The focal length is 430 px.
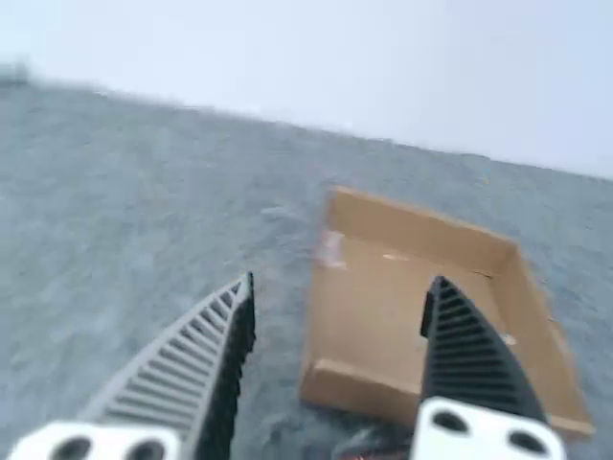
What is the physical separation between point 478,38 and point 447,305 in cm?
40.3

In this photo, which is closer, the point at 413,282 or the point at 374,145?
the point at 413,282

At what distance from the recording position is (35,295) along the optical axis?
0.26 meters

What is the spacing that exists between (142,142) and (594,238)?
0.46 metres

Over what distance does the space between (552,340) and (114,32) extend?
0.44 meters

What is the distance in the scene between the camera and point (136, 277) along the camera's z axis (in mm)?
282

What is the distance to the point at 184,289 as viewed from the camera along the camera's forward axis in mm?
281

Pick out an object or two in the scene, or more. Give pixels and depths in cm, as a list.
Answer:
- box (364, 388): 21.9 cm

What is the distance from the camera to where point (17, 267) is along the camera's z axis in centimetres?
27.0

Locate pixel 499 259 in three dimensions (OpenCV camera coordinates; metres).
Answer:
(0.156, 0.023, 0.348)

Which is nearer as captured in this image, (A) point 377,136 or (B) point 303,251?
(B) point 303,251

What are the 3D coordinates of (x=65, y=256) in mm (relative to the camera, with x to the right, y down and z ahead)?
(-157, 17, 284)

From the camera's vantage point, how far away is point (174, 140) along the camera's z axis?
1.346 ft

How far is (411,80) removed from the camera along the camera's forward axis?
1.502 ft

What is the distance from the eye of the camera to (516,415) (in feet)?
0.26

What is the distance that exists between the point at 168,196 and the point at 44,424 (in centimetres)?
19.1

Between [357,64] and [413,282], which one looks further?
[357,64]

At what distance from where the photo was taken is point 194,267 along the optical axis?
0.30 m
